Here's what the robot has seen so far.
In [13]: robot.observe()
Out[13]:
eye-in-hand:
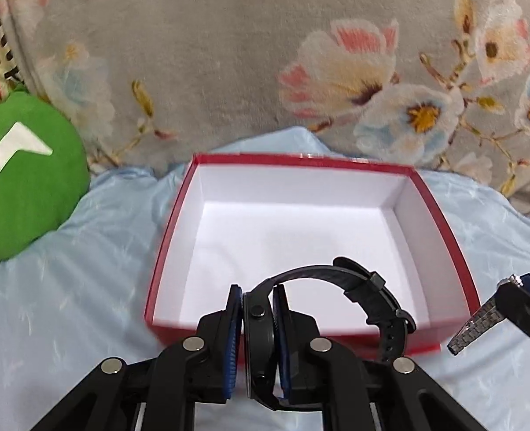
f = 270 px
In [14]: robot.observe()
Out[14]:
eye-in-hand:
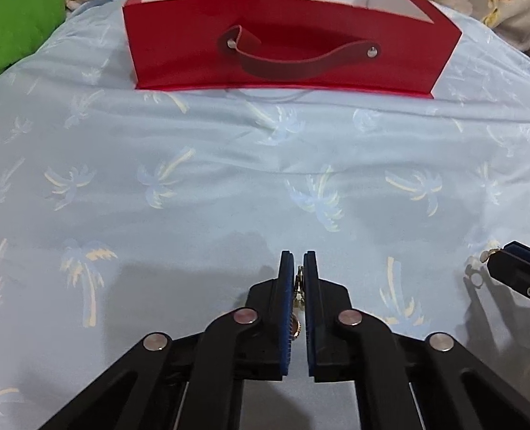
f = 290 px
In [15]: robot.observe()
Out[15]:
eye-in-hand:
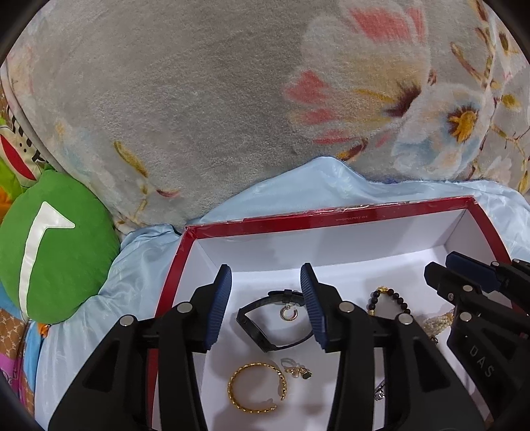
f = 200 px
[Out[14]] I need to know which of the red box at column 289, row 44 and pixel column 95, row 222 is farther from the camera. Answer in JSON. {"result": "red box at column 289, row 44"}
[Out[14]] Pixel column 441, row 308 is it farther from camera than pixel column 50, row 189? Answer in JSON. {"result": false}
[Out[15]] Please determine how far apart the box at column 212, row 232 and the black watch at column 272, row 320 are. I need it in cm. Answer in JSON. {"result_cm": 11.3}
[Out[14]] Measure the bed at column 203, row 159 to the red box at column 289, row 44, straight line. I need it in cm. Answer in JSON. {"result_cm": 12.6}
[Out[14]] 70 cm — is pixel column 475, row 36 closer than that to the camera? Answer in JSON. {"result": true}
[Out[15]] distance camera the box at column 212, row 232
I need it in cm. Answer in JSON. {"result_cm": 19.8}
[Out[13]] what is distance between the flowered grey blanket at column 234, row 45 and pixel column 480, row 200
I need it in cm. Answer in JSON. {"result_cm": 55.0}
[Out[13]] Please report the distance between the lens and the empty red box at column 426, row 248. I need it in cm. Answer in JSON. {"result_cm": 31.9}
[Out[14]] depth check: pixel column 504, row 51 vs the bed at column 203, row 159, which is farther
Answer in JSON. {"result": "pixel column 504, row 51"}
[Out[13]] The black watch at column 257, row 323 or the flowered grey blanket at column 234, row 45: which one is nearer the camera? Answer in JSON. {"result": "black watch"}
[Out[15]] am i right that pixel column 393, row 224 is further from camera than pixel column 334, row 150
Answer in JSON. {"result": false}
